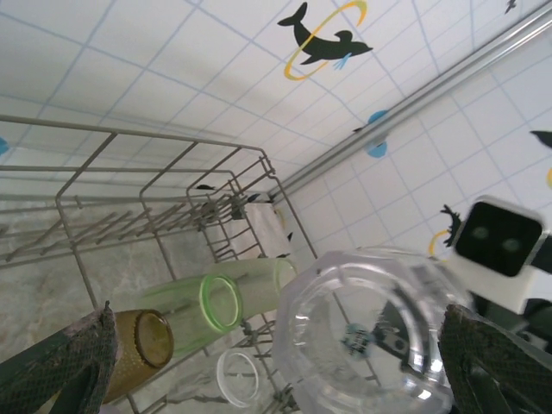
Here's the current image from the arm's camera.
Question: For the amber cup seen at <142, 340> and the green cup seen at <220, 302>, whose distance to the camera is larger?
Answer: green cup

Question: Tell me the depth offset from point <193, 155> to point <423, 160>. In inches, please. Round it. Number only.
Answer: 6

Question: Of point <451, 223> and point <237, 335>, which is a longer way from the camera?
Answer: point <451, 223>

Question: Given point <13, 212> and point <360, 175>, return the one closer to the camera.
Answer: point <13, 212>

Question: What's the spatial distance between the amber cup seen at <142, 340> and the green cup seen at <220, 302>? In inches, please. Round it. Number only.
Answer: 4

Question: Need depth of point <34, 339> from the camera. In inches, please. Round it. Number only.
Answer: 13

